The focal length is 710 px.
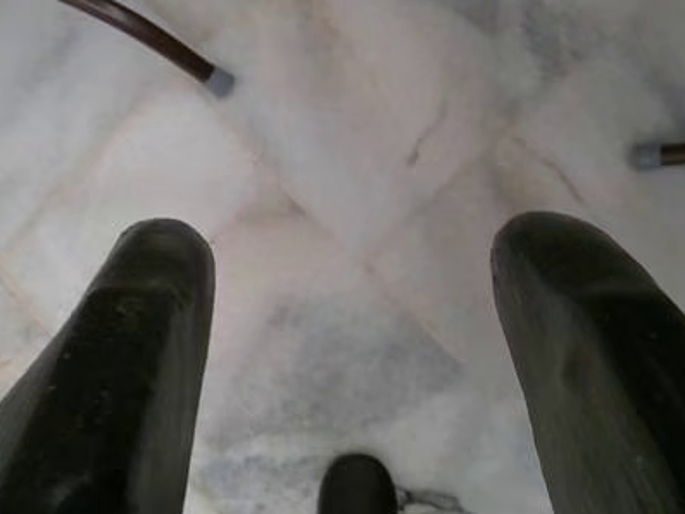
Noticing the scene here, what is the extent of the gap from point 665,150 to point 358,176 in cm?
28.9

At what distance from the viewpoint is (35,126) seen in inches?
26.17

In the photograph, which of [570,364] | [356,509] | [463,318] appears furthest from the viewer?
[463,318]

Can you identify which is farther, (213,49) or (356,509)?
(213,49)

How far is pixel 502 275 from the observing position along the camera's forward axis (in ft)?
0.344

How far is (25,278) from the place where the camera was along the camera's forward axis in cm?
64.1

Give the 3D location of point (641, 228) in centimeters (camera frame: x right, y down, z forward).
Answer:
(28.5, -2.8, 68.5)

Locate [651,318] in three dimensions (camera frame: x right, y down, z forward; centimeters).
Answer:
(3.1, 0.6, 7.2)

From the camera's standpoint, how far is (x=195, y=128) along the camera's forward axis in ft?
2.209

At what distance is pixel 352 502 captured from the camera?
597 mm

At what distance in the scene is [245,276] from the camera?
65.3 cm

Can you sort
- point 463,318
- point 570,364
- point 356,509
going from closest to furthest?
point 570,364 < point 356,509 < point 463,318

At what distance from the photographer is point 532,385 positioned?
0.309ft

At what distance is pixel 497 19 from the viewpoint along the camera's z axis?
718mm

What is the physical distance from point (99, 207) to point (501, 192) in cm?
38.5

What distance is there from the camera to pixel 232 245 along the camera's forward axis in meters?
0.657

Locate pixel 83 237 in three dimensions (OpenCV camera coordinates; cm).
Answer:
(-24.5, -1.9, 65.0)

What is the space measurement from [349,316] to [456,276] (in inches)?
4.21

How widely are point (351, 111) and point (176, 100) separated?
6.77 inches

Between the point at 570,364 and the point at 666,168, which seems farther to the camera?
the point at 666,168

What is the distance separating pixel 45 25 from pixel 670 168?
0.640 m

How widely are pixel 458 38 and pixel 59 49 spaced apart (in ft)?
1.321
